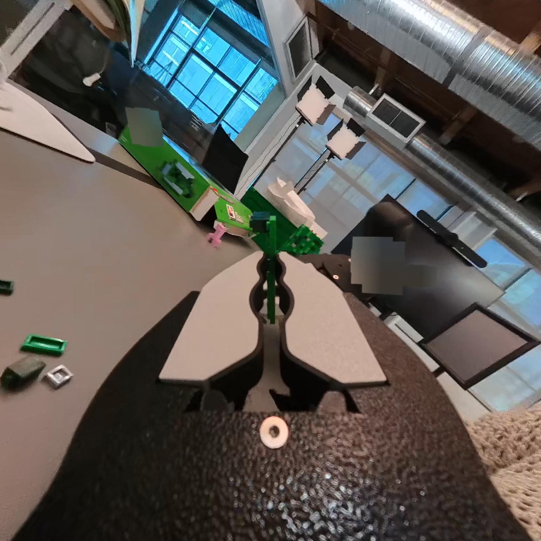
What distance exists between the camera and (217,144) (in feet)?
4.548

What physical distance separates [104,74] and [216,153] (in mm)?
2489

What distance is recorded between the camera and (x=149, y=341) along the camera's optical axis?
7.4cm

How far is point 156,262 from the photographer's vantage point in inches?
9.88

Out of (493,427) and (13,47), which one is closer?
(493,427)

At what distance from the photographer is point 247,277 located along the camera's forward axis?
4.10 inches

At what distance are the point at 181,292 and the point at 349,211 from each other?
173.66 inches

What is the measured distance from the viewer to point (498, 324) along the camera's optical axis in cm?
92.7

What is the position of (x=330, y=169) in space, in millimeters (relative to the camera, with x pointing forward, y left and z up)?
(4268, -1100, 1865)

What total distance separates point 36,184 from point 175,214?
219 millimetres

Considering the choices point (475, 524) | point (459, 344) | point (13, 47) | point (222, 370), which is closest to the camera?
point (475, 524)

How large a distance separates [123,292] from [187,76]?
6.066m

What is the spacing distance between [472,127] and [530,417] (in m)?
4.066

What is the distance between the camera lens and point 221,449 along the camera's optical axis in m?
0.047

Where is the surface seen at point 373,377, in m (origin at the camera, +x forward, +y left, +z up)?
(0.065, -0.029, -0.029)

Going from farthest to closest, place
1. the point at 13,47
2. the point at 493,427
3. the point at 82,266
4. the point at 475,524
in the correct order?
the point at 13,47 > the point at 493,427 > the point at 82,266 > the point at 475,524

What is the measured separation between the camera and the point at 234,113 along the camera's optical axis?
14.961 ft

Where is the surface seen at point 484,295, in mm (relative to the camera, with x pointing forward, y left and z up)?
(2654, -2438, -272)

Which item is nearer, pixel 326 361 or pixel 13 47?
pixel 326 361

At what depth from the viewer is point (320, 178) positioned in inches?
170.26

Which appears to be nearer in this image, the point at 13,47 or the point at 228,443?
the point at 228,443

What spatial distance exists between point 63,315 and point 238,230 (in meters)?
0.437

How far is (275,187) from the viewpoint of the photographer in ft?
2.495
